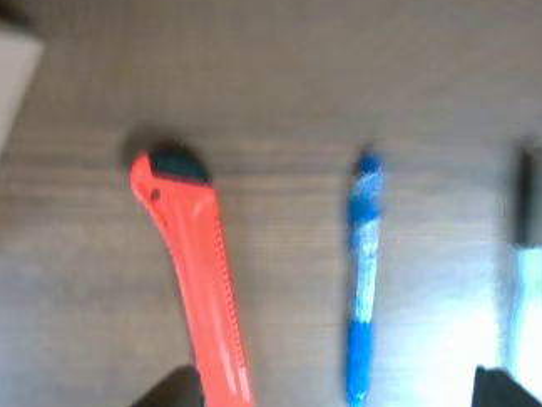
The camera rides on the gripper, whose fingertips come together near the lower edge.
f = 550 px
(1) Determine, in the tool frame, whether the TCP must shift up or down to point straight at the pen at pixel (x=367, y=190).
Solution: Move the gripper down.
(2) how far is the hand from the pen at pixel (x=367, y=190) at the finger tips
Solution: The pen at pixel (x=367, y=190) is 186 mm away.
